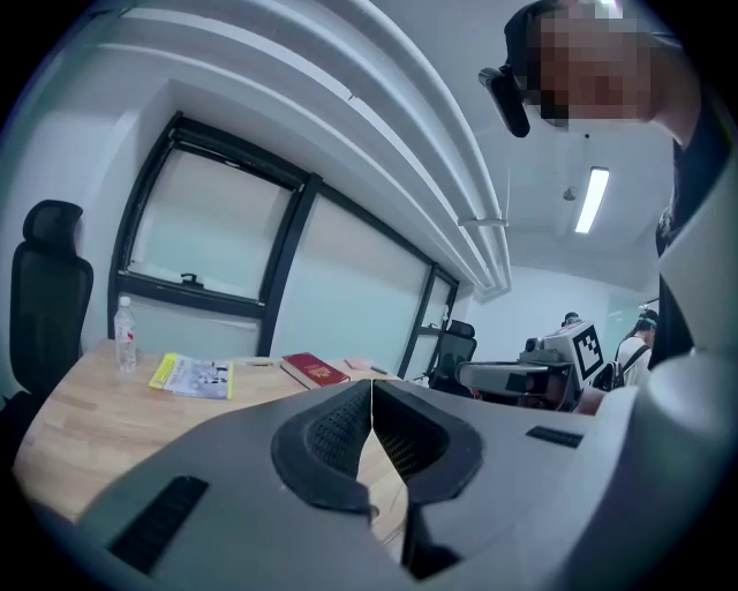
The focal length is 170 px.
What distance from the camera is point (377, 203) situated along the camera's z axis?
1.161m

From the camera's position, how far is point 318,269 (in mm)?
1215

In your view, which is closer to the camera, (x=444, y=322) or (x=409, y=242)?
(x=409, y=242)

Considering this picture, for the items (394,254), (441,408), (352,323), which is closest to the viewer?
(441,408)

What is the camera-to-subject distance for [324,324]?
1.330 meters

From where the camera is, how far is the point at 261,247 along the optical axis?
922 mm

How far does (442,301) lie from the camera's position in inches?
103.12

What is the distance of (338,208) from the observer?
47.47 inches

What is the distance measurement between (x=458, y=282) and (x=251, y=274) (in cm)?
284.1

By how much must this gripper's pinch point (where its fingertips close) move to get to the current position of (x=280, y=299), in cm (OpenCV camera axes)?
(-53.9, -2.6, 87.3)

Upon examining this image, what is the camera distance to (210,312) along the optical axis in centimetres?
78.7

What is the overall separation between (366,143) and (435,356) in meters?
3.066

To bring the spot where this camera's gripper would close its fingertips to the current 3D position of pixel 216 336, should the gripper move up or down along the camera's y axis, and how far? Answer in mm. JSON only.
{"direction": "down", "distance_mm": 194}

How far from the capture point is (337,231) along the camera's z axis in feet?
4.092

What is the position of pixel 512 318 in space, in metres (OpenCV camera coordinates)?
(2.735, 0.439, 2.754)

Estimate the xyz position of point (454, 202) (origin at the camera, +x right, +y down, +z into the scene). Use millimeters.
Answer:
(660, -712, 1168)

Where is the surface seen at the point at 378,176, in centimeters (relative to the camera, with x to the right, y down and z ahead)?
(6.1, -74.4, 96.3)

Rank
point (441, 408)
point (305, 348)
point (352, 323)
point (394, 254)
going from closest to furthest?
point (441, 408), point (305, 348), point (352, 323), point (394, 254)

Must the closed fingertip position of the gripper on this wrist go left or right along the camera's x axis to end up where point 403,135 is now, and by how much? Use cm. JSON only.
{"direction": "right", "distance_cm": 16.9}

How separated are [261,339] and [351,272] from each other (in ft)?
2.701

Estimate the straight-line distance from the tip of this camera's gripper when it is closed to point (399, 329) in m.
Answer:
1.962

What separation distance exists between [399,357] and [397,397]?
221.1 cm

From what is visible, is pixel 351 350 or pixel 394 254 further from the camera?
pixel 394 254

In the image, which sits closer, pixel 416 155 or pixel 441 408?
pixel 441 408

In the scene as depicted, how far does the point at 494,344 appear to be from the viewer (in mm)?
2874

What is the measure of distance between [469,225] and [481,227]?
16.4cm

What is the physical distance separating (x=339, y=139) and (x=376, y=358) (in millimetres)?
1897
